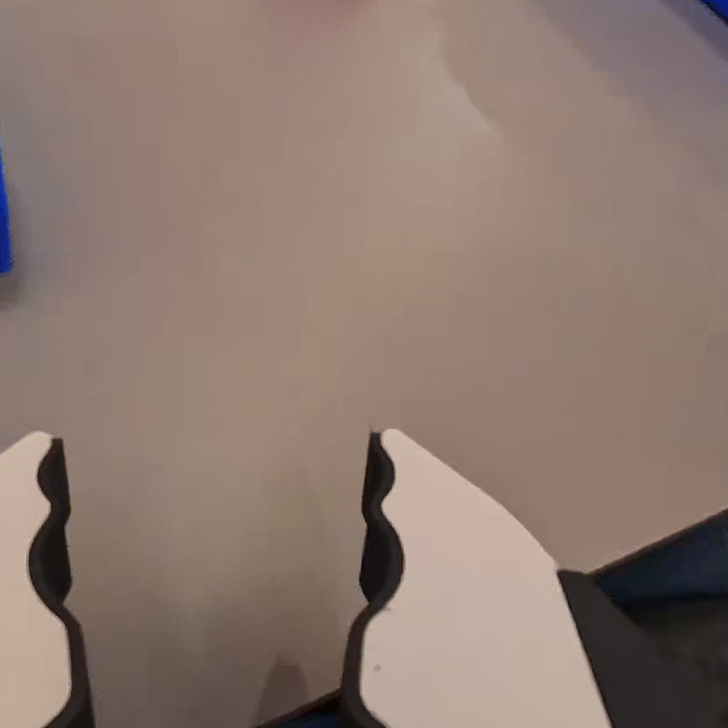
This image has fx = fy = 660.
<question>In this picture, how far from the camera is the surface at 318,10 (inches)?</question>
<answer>Roughly 15 inches</answer>
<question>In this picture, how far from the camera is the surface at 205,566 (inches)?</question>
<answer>Roughly 7 inches</answer>
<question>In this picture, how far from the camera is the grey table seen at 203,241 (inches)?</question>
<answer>Roughly 10 inches</answer>
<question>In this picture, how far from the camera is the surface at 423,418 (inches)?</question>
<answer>Roughly 9 inches</answer>
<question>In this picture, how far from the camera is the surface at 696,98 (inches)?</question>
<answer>Roughly 17 inches</answer>
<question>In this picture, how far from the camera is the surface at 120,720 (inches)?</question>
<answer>Roughly 6 inches</answer>
